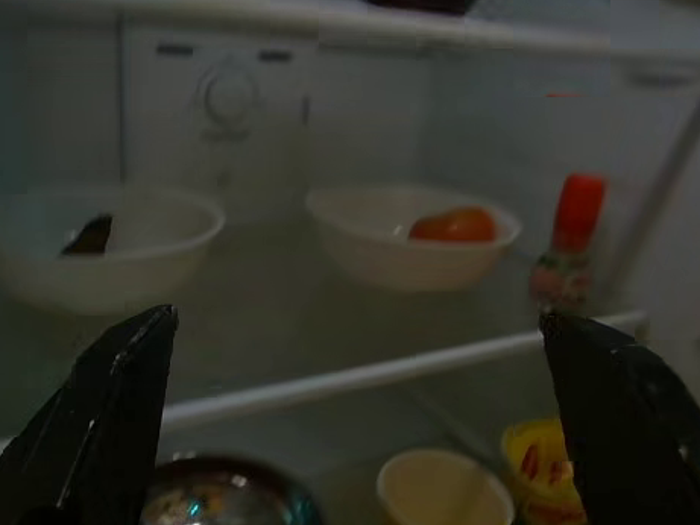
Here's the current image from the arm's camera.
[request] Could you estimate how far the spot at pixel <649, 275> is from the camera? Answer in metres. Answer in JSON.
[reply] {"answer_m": 0.435}
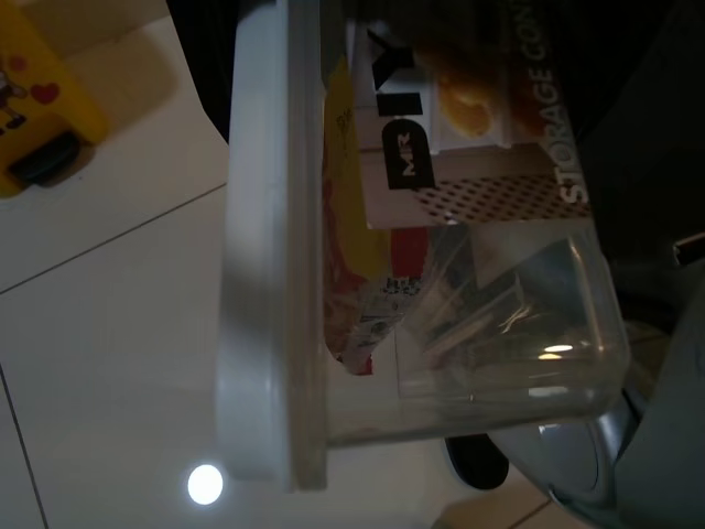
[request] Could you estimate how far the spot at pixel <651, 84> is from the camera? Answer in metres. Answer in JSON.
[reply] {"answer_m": 0.066}
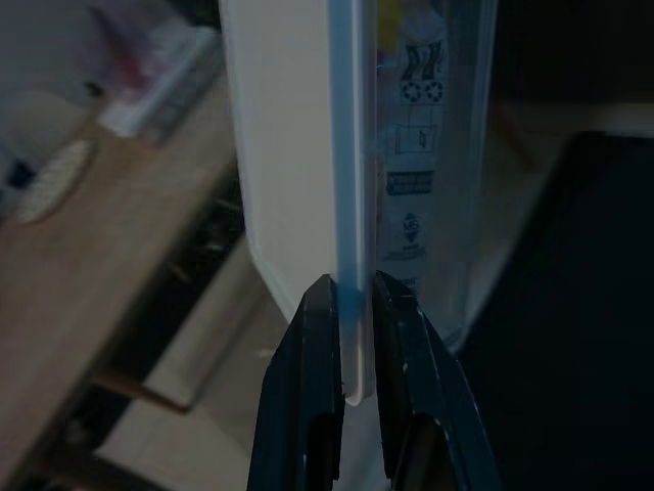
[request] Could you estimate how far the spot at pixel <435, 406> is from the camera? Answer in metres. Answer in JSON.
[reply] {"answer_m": 0.065}
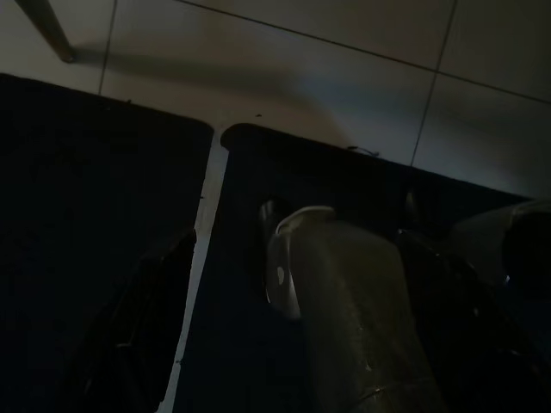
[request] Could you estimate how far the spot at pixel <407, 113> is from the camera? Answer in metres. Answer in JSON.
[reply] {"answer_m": 0.600}
